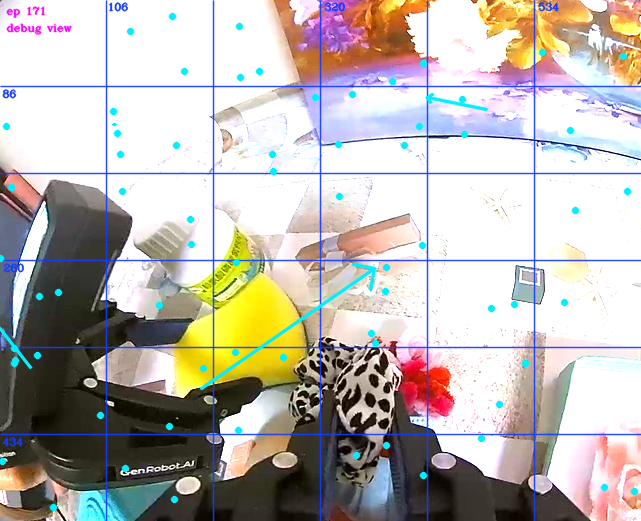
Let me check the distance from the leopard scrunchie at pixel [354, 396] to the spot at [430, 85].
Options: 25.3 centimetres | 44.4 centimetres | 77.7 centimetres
25.3 centimetres
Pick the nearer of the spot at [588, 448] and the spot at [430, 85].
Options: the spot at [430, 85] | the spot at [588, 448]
the spot at [588, 448]
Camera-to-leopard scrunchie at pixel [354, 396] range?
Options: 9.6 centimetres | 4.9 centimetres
9.6 centimetres
